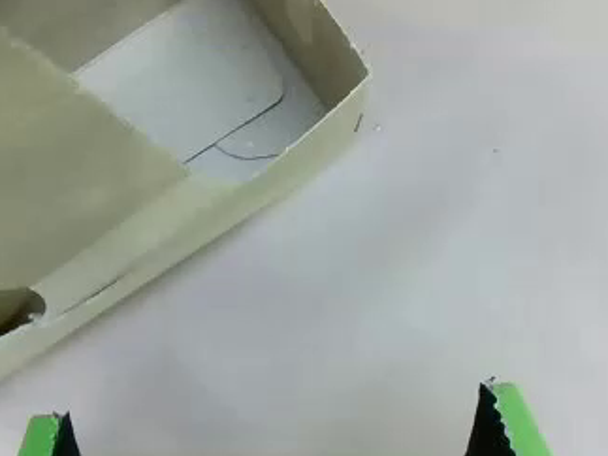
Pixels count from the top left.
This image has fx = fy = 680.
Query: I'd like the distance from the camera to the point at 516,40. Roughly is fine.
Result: 0.24 metres
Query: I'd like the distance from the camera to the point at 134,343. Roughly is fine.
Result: 0.24 metres
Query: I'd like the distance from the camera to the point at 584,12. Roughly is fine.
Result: 0.24 metres
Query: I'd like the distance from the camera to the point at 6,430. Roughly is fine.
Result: 0.24 metres
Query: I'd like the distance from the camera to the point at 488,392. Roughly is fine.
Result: 0.13 metres
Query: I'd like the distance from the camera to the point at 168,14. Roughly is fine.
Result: 0.25 metres
